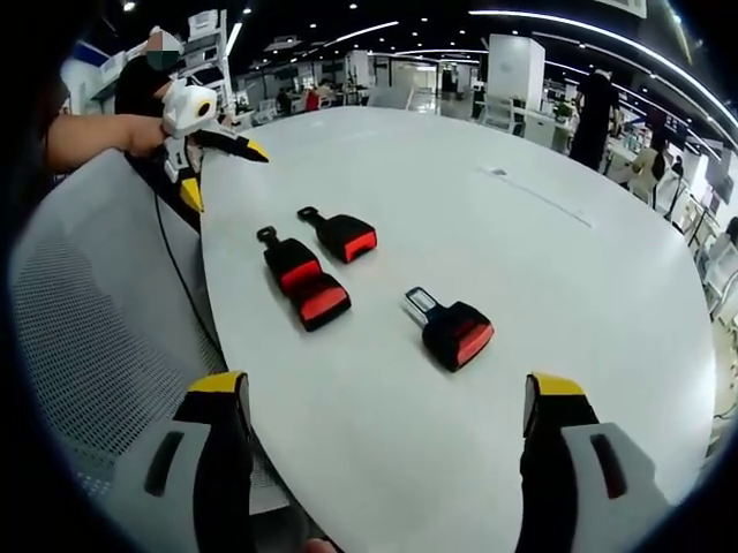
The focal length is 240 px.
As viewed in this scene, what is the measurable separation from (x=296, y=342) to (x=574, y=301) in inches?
12.64

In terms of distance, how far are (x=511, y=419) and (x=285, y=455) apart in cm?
17.9

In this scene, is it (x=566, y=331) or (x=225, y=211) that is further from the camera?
(x=225, y=211)

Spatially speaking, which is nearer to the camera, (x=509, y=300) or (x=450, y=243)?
(x=509, y=300)

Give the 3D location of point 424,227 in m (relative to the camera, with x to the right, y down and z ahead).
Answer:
(0.066, -0.068, 0.338)

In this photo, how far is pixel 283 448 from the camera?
141 mm

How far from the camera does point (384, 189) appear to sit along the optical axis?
0.43m

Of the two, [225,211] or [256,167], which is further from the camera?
[256,167]

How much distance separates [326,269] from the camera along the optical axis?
28.2 centimetres

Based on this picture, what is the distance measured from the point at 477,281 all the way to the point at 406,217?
0.505ft

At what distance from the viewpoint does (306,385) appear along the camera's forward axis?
182 mm

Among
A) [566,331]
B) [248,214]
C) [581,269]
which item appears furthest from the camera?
[248,214]

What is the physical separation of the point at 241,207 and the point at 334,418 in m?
0.43

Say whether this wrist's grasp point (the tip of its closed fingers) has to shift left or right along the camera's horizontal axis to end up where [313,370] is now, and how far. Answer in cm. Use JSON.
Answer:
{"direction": "left", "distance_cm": 6.0}

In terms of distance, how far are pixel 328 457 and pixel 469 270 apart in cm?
24.2

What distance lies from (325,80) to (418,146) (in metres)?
5.61

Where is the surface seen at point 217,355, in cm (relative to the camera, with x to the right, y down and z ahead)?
(-17.2, 8.6, 21.1)

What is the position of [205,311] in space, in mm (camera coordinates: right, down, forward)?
(-218, 46, 252)

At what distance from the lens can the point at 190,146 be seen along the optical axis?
252 millimetres

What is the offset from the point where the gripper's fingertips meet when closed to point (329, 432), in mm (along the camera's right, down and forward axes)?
(-41, 56, 28)

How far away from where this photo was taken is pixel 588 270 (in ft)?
0.88

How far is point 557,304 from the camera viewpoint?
22.8 cm

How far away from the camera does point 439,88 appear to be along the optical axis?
12.686 ft

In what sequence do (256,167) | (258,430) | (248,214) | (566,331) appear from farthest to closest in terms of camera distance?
(256,167) > (248,214) > (566,331) > (258,430)

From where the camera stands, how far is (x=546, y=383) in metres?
0.08

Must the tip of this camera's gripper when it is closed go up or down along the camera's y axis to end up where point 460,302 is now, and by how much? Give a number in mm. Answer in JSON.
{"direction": "up", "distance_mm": 37}

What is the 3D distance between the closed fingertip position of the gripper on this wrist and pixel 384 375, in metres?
0.07
